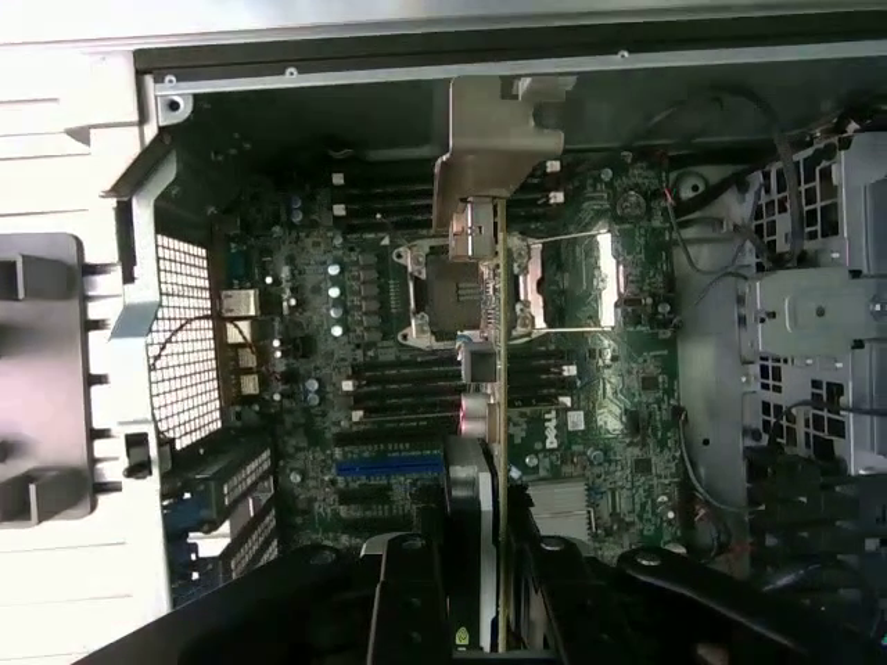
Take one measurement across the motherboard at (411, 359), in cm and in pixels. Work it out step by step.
Physical size ≈ 30.6 cm
Opposite edges: (230, 362), (675, 357)
Apparent size = √((675 − 230)² + (362 − 357)²) = 445 px
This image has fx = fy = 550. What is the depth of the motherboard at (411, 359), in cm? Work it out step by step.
Distance = focal length × physical size ÷ apparent size = 550 × 30.6 ÷ 445 = 37.8 cm
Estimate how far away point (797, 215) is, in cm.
29.8
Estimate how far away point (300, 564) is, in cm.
9.7
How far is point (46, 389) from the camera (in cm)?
38.8
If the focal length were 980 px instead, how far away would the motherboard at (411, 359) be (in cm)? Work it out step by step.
Distance = focal length × physical size ÷ apparent size = 980 × 30.6 ÷ 445 = 67.4 cm
